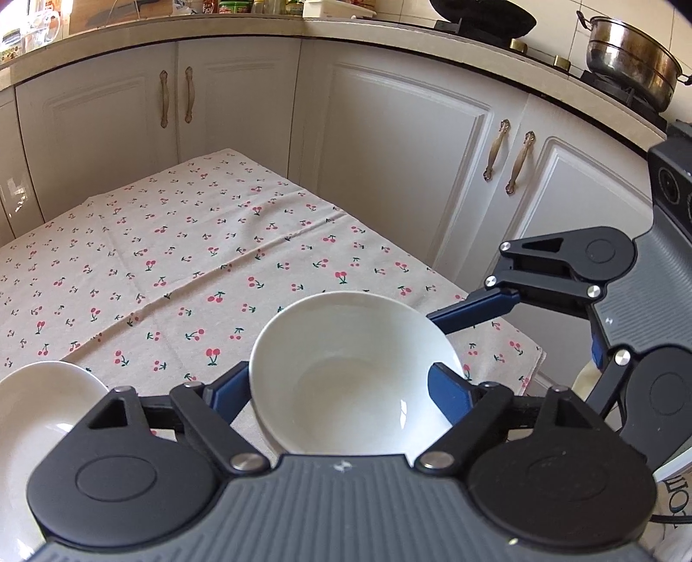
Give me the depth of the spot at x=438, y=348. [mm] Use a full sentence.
Measured from the camera, the spot at x=438, y=348 is 176 mm away.
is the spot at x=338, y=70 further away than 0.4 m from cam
Yes.
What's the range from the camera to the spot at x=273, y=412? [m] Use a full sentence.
The spot at x=273, y=412 has a depth from the camera of 0.136 m.
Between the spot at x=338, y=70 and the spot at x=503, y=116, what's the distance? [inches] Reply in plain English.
Straight-line distance, the spot at x=338, y=70 to the spot at x=503, y=116: 17.6 in.
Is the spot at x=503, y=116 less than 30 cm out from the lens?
No.
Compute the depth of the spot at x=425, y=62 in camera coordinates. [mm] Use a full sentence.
Measured from the camera, the spot at x=425, y=62 is 554 mm away.
